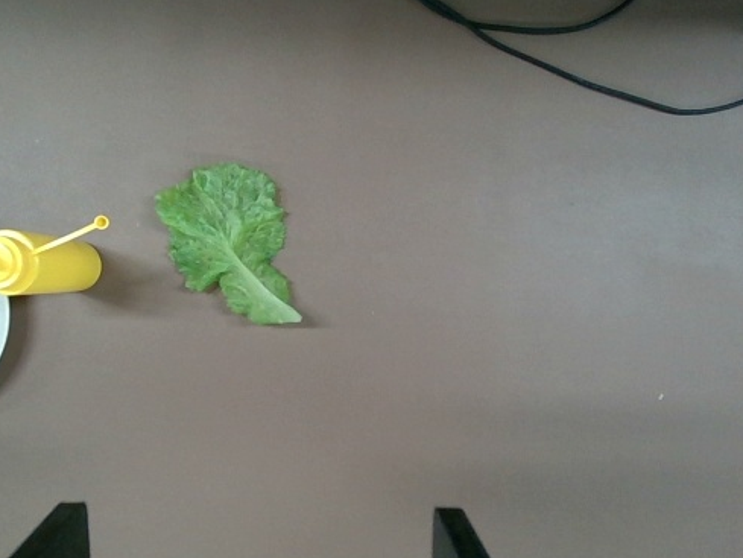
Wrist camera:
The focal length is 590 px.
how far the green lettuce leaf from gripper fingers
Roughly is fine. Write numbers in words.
four hundred eleven millimetres
